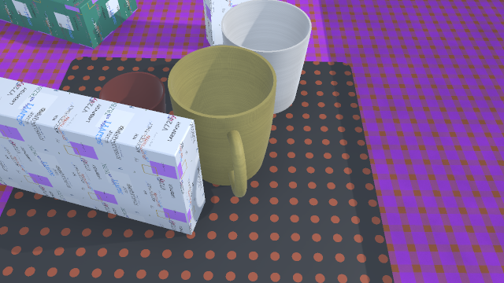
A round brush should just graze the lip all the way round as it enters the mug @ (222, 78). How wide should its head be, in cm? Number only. 8.4
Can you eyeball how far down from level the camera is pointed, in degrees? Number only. 50
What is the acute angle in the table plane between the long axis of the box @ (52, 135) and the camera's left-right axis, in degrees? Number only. 16
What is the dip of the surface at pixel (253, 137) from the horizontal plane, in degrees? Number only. 87
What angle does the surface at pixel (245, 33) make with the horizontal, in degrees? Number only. 85
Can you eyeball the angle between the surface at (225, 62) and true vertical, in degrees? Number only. 1
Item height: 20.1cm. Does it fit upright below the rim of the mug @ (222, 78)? Nope
